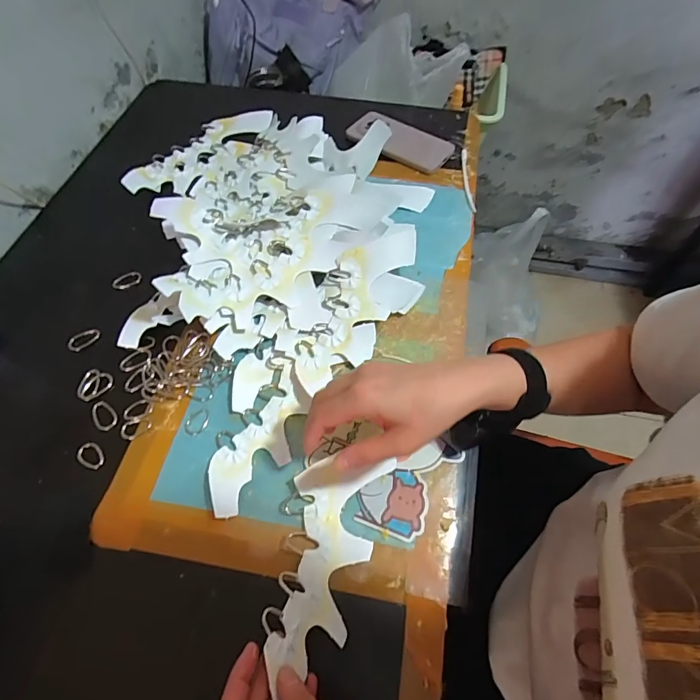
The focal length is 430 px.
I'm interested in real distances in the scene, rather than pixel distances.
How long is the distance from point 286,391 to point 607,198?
1305 millimetres

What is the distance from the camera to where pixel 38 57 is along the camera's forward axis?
56.5 cm

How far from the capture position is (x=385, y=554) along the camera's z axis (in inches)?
14.50

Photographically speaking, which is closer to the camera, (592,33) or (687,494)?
(687,494)

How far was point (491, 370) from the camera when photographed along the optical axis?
0.337 m

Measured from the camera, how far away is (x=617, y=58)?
1005 millimetres

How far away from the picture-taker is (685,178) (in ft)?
3.912

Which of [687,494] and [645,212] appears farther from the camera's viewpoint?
[645,212]

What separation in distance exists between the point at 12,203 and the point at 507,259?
992mm

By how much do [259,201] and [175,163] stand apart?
169mm

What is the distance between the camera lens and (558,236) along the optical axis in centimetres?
142.2

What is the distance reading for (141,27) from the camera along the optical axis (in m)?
0.727

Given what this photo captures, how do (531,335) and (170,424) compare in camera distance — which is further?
(531,335)

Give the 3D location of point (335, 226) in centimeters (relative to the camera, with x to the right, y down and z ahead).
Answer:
(-1.7, -15.2, 52.4)

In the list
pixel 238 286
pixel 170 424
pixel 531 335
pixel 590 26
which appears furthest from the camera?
pixel 531 335

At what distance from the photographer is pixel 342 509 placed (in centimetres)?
38.6

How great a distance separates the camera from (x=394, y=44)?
2.283 ft

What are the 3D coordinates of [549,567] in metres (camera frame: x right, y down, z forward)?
(0.176, 0.191, 0.374)

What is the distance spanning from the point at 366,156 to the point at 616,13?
30.84 inches

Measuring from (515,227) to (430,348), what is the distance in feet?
2.799

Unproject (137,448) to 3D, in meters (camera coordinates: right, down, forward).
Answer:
(-0.210, 0.097, 0.419)

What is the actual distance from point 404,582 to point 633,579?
178mm

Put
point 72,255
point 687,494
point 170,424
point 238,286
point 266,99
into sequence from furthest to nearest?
point 266,99
point 72,255
point 238,286
point 170,424
point 687,494
